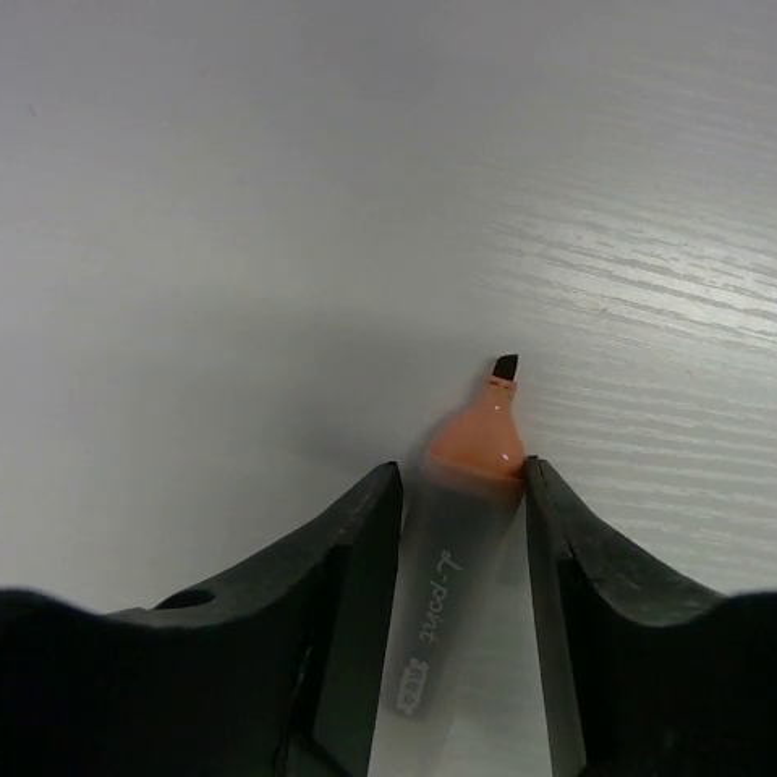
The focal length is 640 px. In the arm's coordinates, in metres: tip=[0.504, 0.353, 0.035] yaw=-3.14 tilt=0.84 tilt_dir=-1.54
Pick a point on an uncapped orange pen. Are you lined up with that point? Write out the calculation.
Uncapped orange pen: pixel (475, 437)
Going straight down, the gripper lands at: (463, 475)
Offset right in the image ≈ 0.003 m
Offset up in the image ≈ 0.009 m
Image right, in the arm's axes = (cos(yaw), sin(yaw)) = (cos(-3.14), sin(-3.14)) = (-1.000, -0.002)
Image up, in the arm's axes = (-sin(yaw), cos(yaw)) = (0.002, -1.000)
Move = offset right × image right + offset up × image up = 0.003 × (-1.000, -0.002) + 0.009 × (0.002, -1.000) = (-0.003, -0.009) m
Goal = tip + move = (0.504, 0.353) + (-0.003, -0.009) = (0.501, 0.344) m
Length of the move = √((-0.003)² + (-0.009)²) = 0.009 m
Lined up (within 0.02 m)? 0.009 < 0.02, so yes
